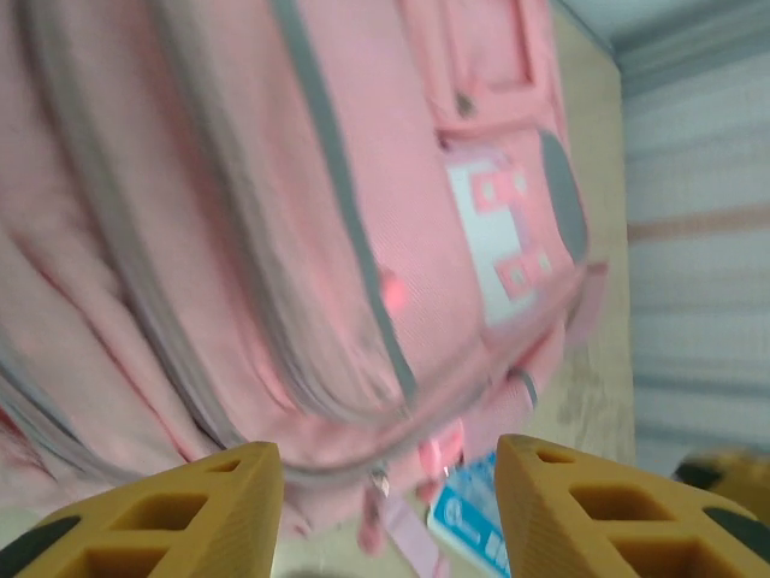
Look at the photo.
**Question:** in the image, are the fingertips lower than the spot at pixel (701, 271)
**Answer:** Yes

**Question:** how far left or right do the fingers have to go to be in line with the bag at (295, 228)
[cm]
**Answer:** 3.2 cm to the left

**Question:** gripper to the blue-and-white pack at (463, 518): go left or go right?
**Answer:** Right

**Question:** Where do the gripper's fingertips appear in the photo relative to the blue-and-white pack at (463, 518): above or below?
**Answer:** Above

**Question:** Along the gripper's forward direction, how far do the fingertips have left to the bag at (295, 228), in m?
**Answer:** 0.090 m

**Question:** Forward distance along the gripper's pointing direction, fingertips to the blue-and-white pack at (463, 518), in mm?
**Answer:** 180 mm

